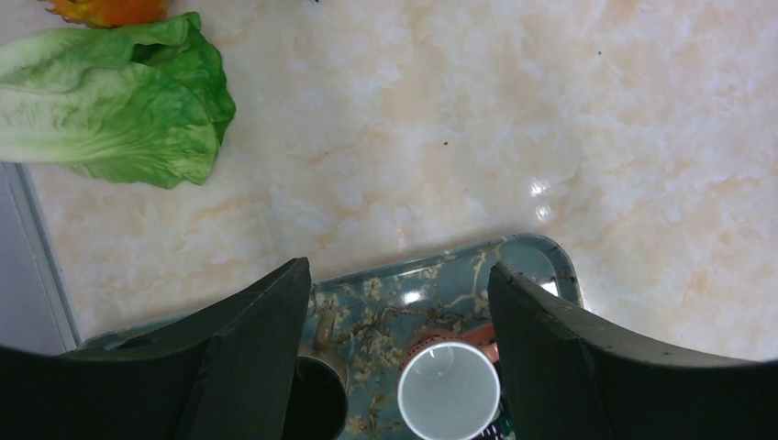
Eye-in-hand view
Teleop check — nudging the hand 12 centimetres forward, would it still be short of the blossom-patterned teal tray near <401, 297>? No
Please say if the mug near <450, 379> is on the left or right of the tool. I'm going with right.
